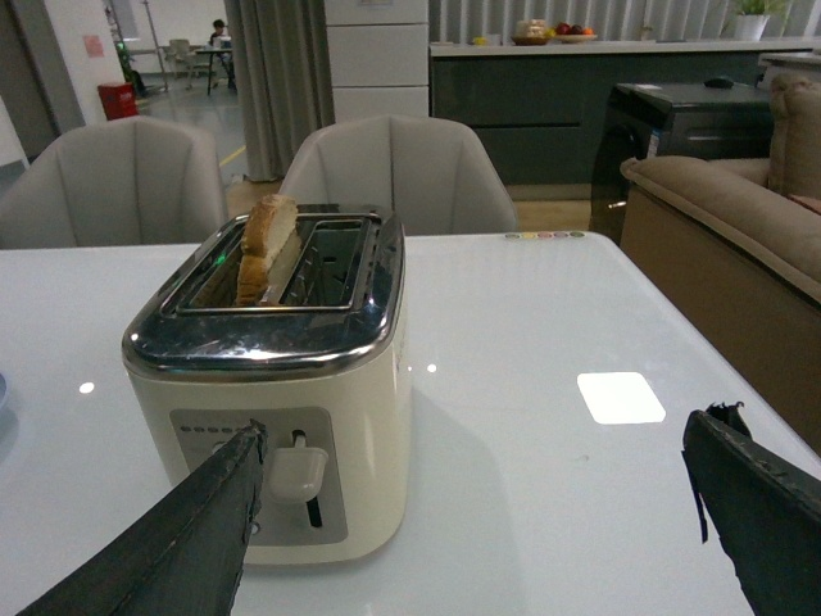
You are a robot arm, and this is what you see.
What's the lever at [298, 472]'s width in inches? Roughly is fine. 1
